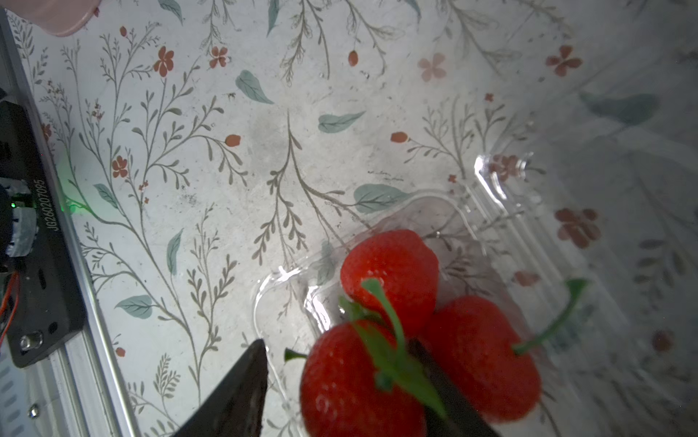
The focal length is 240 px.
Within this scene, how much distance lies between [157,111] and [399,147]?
16.6cm

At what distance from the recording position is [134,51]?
17.9cm

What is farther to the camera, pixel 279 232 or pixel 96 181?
pixel 96 181

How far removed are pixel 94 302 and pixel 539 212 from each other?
0.279m

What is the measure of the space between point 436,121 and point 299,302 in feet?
0.369

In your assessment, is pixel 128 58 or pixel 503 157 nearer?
pixel 503 157

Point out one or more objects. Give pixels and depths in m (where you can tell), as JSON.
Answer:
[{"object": "aluminium rail", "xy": [86, 341], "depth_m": 0.176}, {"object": "others", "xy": [393, 272]}, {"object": "clear plastic container", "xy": [491, 212]}]

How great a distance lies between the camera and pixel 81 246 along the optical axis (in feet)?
0.600

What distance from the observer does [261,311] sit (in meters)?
0.140

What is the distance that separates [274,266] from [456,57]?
138 mm

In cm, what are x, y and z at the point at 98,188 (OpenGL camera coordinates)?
(-17.7, 1.8, -18.1)

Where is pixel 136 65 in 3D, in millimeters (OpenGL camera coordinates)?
(-146, 101, -177)

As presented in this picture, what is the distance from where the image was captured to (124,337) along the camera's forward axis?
0.167m

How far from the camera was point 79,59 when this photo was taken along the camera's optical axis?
19.5 cm

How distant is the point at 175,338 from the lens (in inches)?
6.11

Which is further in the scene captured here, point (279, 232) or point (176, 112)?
point (176, 112)

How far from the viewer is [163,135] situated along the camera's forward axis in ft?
0.548

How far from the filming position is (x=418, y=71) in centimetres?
12.4
